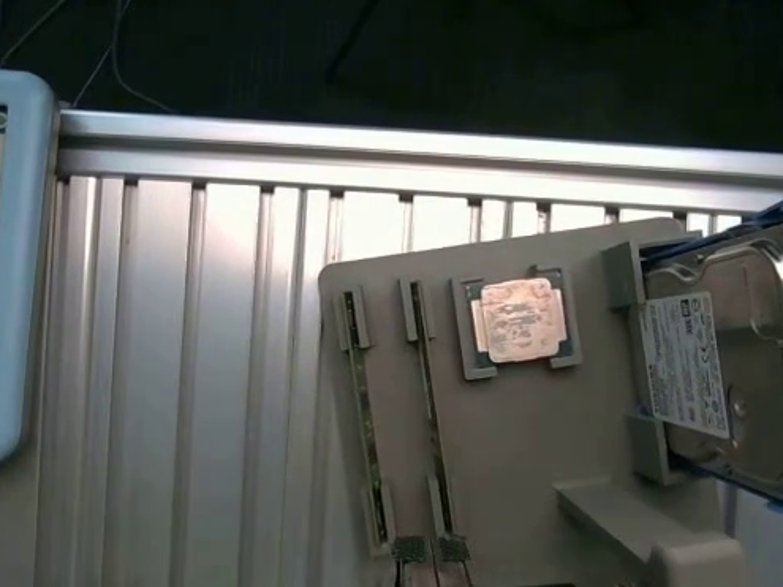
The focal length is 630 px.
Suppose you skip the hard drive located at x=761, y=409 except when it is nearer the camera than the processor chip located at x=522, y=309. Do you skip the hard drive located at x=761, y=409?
No.
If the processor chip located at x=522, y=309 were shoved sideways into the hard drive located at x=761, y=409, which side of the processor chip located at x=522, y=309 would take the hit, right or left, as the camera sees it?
Right.
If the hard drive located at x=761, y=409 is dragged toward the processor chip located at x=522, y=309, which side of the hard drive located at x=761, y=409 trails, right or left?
Right.
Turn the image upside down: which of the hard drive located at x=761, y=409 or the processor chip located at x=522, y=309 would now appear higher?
The hard drive.
